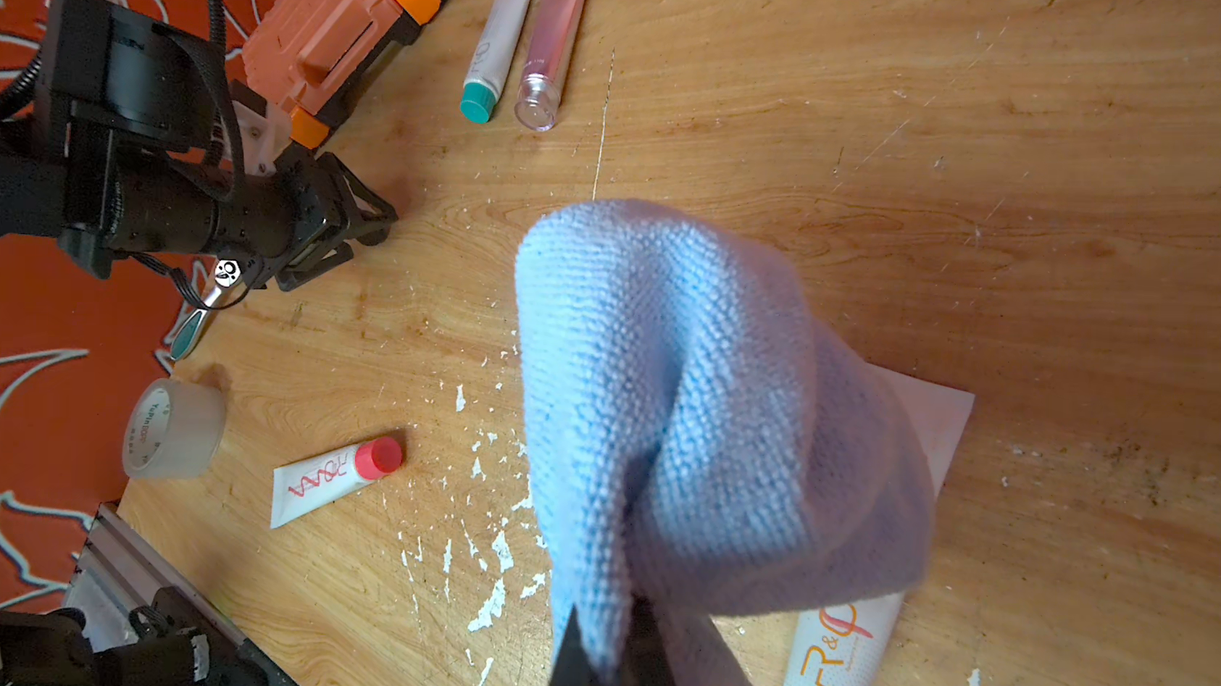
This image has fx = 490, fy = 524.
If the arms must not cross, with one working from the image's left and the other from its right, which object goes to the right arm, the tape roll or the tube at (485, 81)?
the tube
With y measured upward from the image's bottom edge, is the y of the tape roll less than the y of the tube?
yes
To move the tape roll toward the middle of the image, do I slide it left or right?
right
